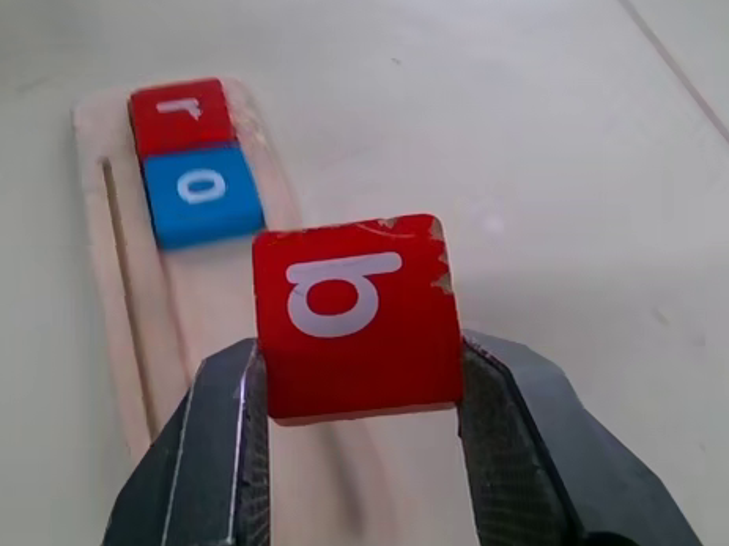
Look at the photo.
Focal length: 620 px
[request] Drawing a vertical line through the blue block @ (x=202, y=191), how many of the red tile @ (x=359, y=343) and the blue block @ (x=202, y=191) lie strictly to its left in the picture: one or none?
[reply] none
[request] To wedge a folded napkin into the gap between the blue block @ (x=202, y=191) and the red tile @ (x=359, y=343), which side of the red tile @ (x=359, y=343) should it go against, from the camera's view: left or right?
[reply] left
